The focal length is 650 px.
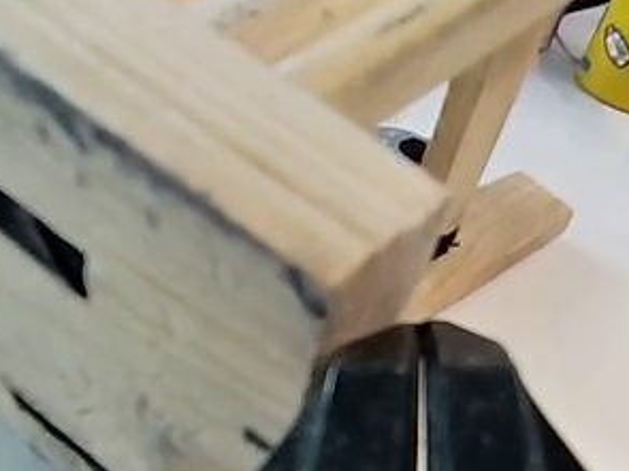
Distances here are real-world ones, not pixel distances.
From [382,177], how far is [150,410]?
0.064m

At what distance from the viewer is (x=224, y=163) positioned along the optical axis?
79 mm

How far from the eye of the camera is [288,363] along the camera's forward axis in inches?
3.20

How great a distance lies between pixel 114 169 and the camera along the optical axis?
0.271ft

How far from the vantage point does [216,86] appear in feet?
0.281

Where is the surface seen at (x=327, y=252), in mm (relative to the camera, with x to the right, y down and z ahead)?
(2, 2, 73)

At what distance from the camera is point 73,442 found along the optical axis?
15.2 cm

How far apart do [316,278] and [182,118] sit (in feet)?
0.086

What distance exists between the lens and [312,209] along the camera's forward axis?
7.6cm

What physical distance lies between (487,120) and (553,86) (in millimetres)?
320

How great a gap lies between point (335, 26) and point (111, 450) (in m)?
0.098

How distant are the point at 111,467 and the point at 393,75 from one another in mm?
104

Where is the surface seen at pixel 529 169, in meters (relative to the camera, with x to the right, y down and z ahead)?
(0.125, -0.039, 0.370)

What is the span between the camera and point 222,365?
0.090 meters

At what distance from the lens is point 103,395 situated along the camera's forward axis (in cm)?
12.6

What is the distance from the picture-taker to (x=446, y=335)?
0.281ft

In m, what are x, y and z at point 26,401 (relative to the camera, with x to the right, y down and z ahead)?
(-0.066, 0.039, 0.157)

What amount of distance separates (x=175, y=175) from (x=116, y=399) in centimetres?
6.3
